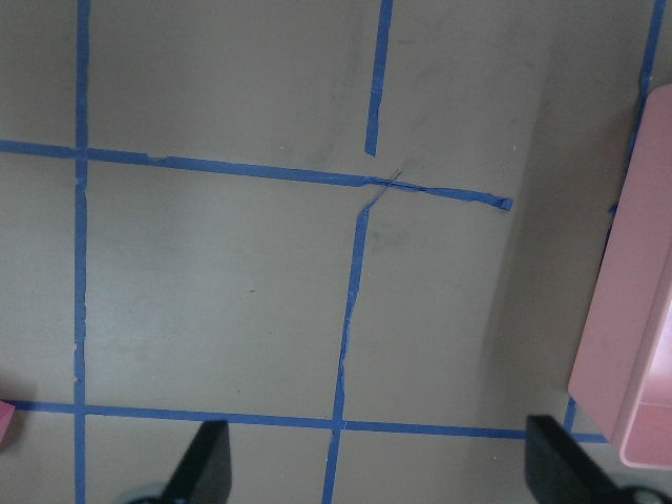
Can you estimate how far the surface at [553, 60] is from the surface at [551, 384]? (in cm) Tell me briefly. Looks like 30.4 cm.
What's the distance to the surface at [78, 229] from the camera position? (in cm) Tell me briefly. 42.0 cm or so.
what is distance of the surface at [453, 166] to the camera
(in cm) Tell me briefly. It's 43.0 cm away.
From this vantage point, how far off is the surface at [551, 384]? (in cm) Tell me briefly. Looks like 48.2 cm.
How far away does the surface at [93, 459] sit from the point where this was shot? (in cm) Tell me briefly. Estimated at 46.5 cm.
